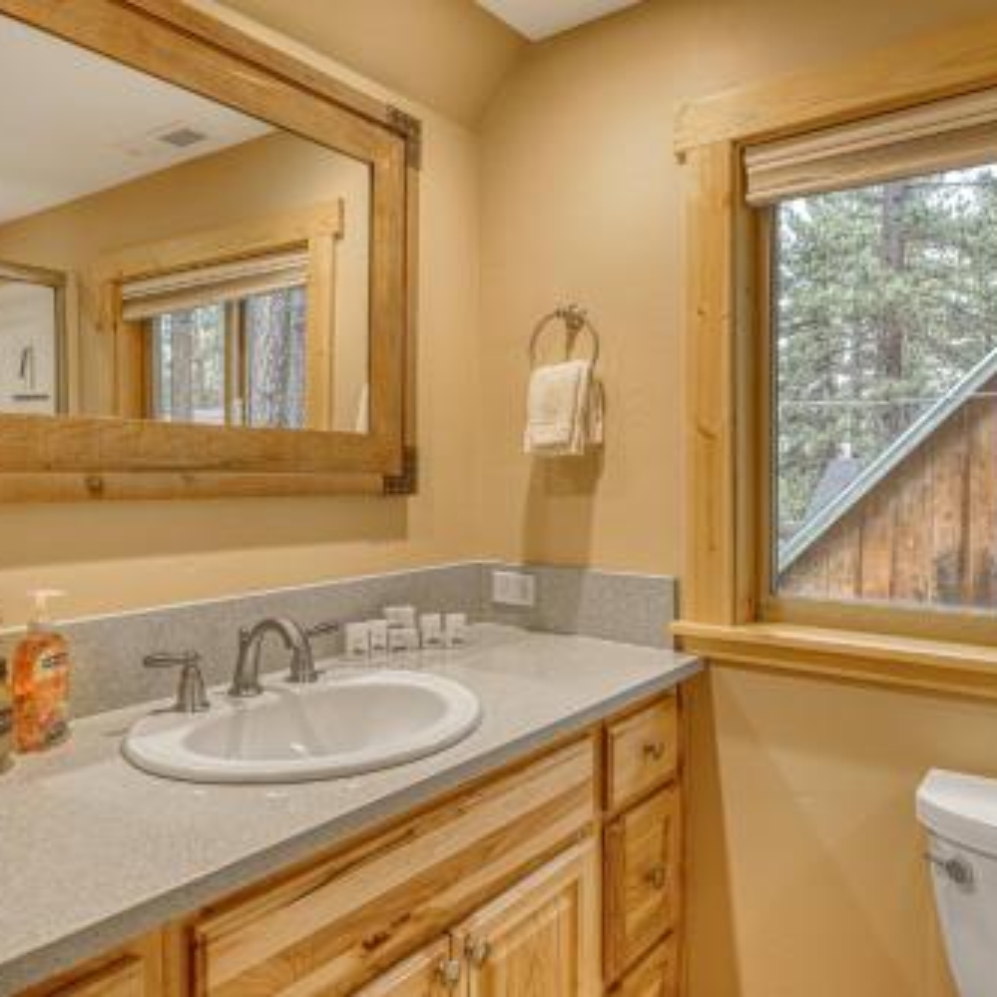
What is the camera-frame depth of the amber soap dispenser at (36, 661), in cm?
116.9
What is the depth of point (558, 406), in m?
1.838
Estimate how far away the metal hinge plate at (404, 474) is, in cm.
187.5
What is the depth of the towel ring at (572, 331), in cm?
192.2
